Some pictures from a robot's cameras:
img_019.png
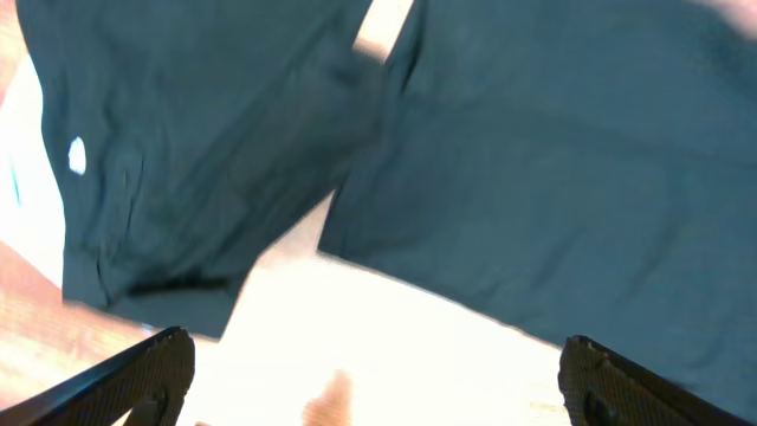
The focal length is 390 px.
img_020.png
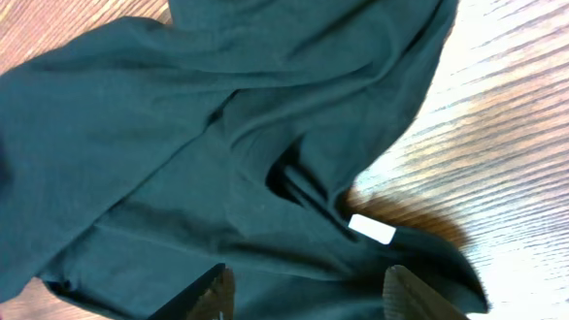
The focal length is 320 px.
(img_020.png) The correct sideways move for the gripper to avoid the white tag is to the left.
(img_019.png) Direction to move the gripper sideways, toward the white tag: left.
